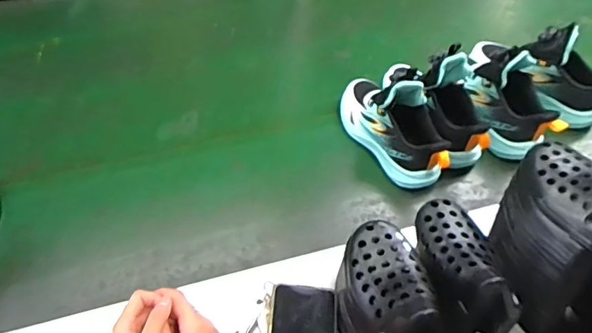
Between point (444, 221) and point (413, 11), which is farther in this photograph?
point (413, 11)

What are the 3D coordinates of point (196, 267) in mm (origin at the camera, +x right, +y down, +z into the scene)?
(-133, 134, 590)

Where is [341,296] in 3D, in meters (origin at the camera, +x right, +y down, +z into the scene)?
(0.049, 0.145, 0.521)

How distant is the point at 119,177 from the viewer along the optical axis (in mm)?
665

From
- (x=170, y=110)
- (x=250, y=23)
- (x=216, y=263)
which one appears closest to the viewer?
(x=216, y=263)

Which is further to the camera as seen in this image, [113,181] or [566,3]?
[566,3]

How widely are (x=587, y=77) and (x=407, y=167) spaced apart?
32.2 cm

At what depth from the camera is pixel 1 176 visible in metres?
0.640

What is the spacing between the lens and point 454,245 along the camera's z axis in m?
0.484

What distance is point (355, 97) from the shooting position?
2.406 ft

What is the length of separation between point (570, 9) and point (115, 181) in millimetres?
958

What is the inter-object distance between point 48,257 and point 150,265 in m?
0.144

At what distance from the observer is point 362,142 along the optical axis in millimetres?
713

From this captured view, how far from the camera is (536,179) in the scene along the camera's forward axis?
1.659 feet

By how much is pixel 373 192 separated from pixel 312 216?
0.340 ft

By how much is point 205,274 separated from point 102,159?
0.272 m

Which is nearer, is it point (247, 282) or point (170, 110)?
point (247, 282)

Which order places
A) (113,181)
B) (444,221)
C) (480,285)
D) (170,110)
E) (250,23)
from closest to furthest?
(480,285), (444,221), (113,181), (170,110), (250,23)

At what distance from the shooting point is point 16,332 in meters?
0.505

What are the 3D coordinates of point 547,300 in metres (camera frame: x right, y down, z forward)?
(0.258, 0.138, 0.506)

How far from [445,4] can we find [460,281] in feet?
2.351

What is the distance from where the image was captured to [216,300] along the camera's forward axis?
1.760 feet

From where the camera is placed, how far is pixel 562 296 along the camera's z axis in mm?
502
